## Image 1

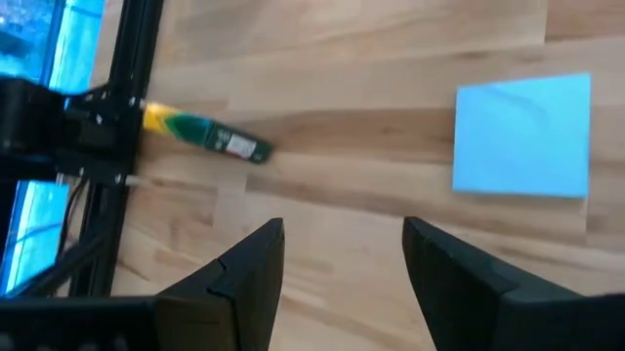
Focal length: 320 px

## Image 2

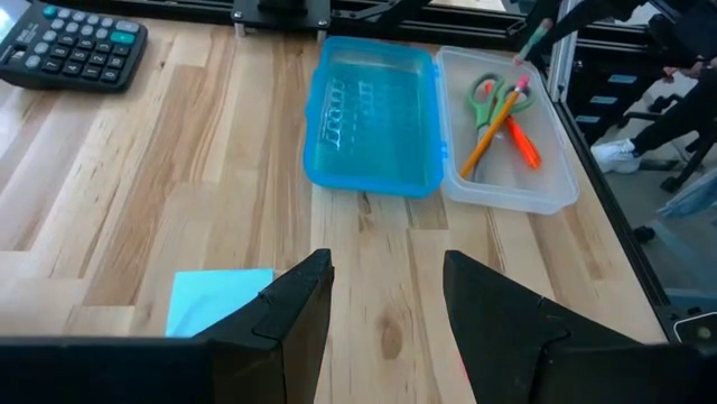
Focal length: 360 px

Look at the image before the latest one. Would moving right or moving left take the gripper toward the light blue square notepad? right
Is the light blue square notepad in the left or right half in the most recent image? left
